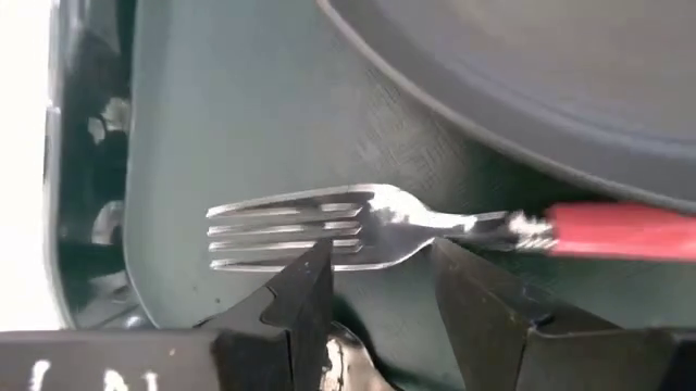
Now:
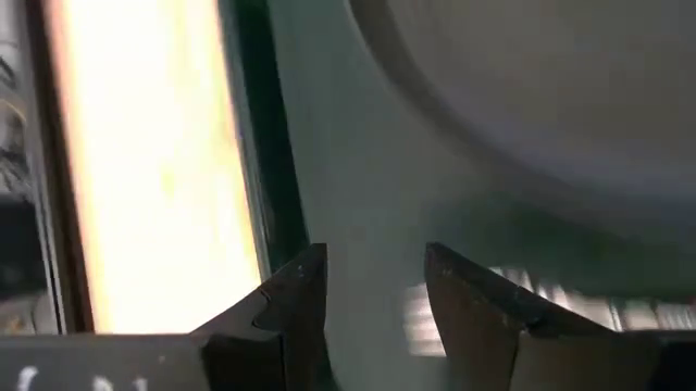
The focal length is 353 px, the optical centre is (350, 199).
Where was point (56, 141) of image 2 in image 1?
out of view
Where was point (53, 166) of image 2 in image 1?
out of view
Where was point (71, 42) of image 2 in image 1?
out of view
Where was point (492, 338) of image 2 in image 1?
on the gripper
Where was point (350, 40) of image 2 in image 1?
out of view
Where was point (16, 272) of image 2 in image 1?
out of view
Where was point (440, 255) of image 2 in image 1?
on the gripper
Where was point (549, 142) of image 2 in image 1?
[421, 49]
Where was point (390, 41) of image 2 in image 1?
out of view
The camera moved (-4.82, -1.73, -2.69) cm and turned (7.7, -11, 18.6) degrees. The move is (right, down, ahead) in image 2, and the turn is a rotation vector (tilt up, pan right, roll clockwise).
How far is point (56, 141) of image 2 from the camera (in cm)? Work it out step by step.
In image 1: out of view, so can't triangulate
Estimated depth ~ 29.1 cm
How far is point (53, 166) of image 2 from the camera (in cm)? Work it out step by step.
In image 1: out of view, so can't triangulate
Estimated depth ~ 28.5 cm
